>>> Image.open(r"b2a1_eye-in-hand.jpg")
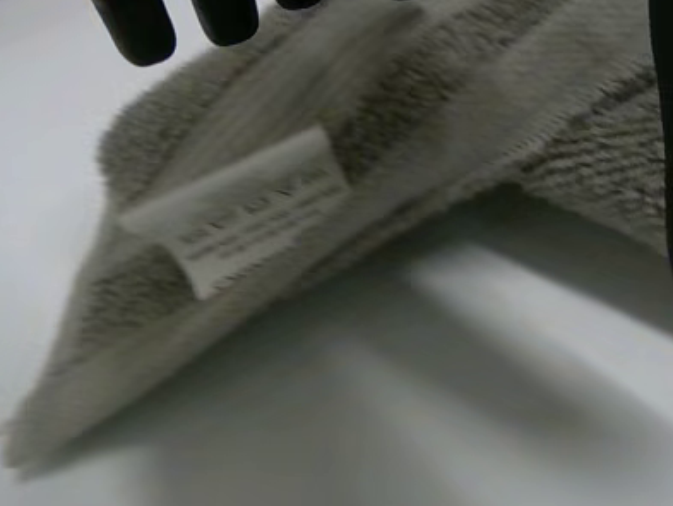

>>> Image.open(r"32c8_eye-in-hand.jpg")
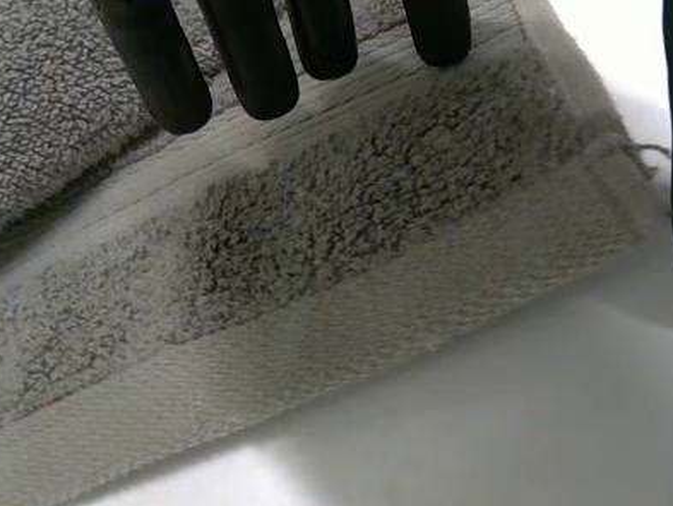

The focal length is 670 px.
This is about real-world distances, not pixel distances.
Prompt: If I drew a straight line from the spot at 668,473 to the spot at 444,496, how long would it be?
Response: 8.5 centimetres

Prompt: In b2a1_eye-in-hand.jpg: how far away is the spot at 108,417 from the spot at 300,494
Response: 7.2 centimetres

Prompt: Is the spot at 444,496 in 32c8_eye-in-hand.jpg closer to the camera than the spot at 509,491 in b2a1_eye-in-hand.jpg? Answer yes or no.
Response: no

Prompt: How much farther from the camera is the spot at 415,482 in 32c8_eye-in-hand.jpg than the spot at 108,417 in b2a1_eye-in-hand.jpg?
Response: 4.4 centimetres

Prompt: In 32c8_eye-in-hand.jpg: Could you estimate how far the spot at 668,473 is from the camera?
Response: 23.9 centimetres

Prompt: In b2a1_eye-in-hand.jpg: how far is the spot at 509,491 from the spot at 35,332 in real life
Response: 17.7 centimetres

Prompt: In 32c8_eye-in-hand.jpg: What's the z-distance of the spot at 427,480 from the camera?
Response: 27.4 centimetres

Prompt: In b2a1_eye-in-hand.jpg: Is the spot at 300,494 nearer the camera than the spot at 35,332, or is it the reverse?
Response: the spot at 300,494

